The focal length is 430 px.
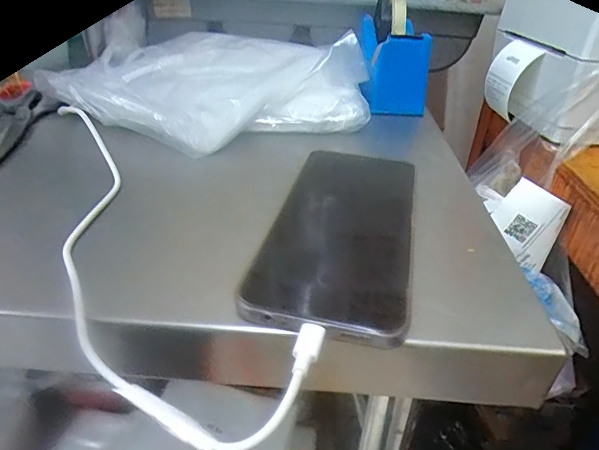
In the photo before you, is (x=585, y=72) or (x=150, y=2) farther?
(x=150, y=2)

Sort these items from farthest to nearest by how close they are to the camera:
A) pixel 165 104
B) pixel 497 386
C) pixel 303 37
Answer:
pixel 303 37 > pixel 165 104 > pixel 497 386

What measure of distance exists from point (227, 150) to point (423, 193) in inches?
6.69

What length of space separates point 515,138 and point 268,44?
0.29m

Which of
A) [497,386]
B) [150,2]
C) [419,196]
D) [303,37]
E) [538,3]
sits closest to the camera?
[497,386]

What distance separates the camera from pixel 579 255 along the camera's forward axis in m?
0.38

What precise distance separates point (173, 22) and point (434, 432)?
2.976 feet

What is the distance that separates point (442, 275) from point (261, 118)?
22.6cm

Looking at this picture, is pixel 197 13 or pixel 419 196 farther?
pixel 197 13

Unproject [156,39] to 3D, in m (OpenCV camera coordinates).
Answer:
(-0.191, -0.248, 0.579)

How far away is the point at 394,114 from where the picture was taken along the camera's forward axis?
1.486ft

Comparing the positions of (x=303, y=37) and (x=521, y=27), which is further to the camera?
(x=303, y=37)

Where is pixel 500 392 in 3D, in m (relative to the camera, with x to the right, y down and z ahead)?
(0.097, 0.081, 0.210)

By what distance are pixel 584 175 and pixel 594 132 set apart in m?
0.05

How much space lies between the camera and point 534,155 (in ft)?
1.48

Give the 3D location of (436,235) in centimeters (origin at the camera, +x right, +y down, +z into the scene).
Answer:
(8.3, 0.6, 26.3)

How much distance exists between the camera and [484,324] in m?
0.21

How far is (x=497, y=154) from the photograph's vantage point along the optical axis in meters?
0.49

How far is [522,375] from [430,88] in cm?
79.6

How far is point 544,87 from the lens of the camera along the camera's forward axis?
441 millimetres

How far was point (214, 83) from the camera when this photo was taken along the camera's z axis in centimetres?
40.9

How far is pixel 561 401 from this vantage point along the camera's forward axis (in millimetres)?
805

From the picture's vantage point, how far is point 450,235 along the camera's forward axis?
0.866 feet
